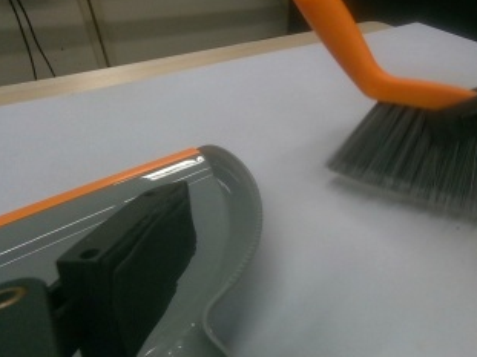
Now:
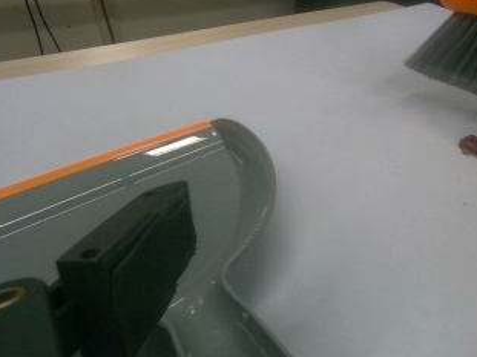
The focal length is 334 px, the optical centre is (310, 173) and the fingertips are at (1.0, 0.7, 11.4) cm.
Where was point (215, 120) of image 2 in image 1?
[203, 146]
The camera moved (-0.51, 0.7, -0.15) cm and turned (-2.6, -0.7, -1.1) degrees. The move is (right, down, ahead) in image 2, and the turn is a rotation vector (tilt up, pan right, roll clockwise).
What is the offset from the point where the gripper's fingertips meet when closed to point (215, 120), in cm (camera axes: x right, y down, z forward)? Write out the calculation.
Same point in image 1: (203, 146)
Lens distortion: small
Corrected for the turn = (203, 146) rotated by (2.6, 0.7, 1.1) degrees = (208, 129)
Parallax in y = 129 − 120 = 9 px, too small to triangulate
Depth ≈ 25.5 cm
Right of the camera = (x − centre x) × depth / focal length = (215 − 310) × 25.5 / 334 = -7.3 cm
Down from the camera = (y − centre y) × depth / focal length = (120 − 173) × 25.5 / 334 = -4.0 cm
Offset = (right, down, depth) − fingertips = (-7.3, -4.0, 25.5) − (1.0, 0.7, 11.4) = (-8.3, -4.7, 14.1) cm
Between the fingers? no
